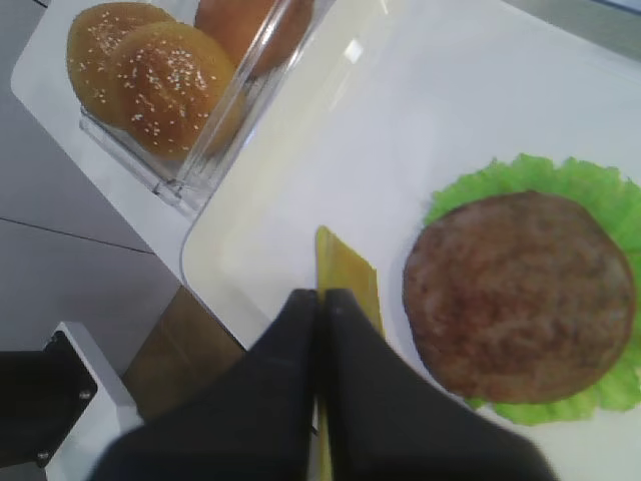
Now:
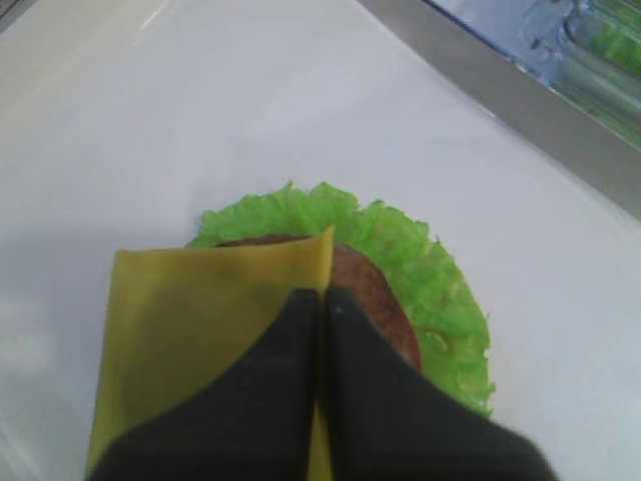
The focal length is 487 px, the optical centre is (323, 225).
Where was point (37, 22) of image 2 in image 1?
[291, 89]
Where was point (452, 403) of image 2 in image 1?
on the gripper
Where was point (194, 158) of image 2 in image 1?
[412, 159]
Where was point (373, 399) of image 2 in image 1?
on the gripper
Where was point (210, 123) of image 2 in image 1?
[419, 131]
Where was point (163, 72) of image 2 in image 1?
[378, 102]
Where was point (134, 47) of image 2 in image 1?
[354, 90]
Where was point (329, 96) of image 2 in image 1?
[511, 89]
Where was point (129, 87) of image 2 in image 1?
[356, 119]
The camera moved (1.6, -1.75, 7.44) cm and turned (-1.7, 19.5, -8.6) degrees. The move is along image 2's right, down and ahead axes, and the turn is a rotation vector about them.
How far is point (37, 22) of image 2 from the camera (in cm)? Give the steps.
In image 1: (291, 89)
Lens distortion: small
With the camera's turn undone = (291, 89) rotated by (1.7, -19.5, 8.6) degrees = (138, 45)
Parallax in x = 138 - 37 = 101 px
Pixels from centre = 138 - 323 = -185 px
Depth = (focal length × move right - pixels from centre × move ahead) / parallax = (487 × 1.6 - (-185) × 7.44) / 101 = (779.2 - (-1376.4)) / 101 = 2155.6 / 101 = 21.3 cm
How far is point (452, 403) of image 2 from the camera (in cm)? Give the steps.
In image 1: it moves with the camera, so can't triangulate
Depth ≈ 6.9 cm
